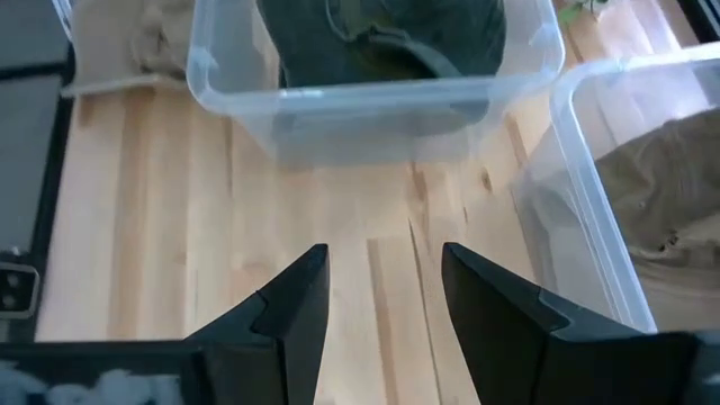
pixel <585, 210> distance from pixel <46, 159> (centimetres)	51.2
pixel <479, 117> depth (centimetres)	29.1
depth reading for pixel <137, 281> (centimetres)	35.0
camera distance pixel <46, 159> minus pixel <585, 210> (centimetres)	17.2
depth at pixel <630, 243> (centimetres)	30.3
nearer item, pixel <656, 137> vs pixel <151, 29>	pixel <656, 137>
